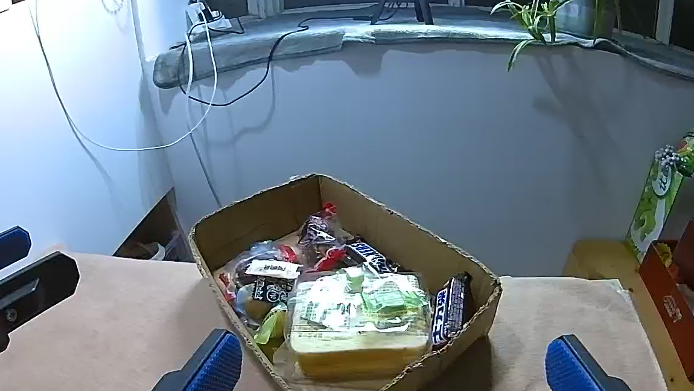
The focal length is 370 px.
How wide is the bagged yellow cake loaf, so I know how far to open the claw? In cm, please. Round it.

Somewhere near 11 cm.

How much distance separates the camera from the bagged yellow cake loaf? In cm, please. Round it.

It's 27 cm away.

